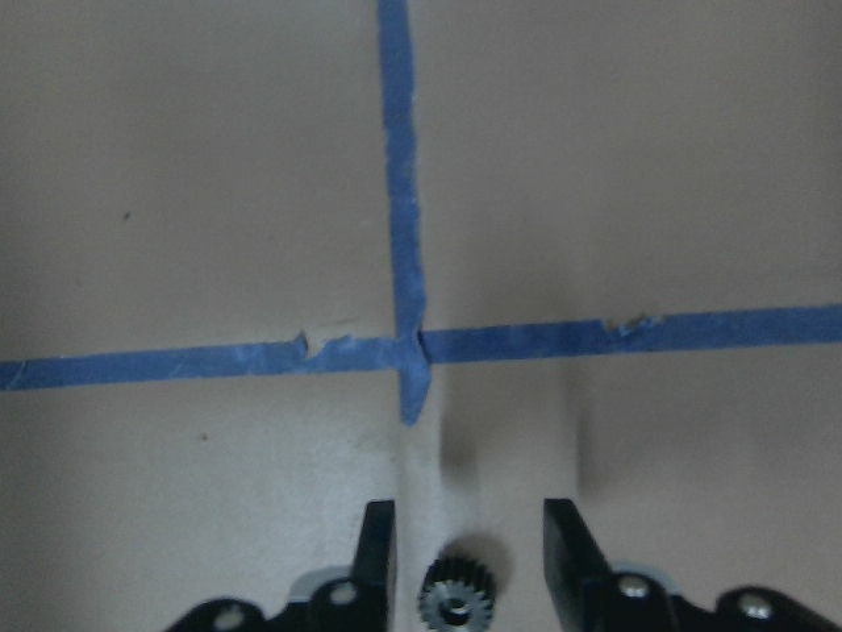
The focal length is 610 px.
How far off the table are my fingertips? 0.022 m
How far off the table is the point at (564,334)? 0.000 m
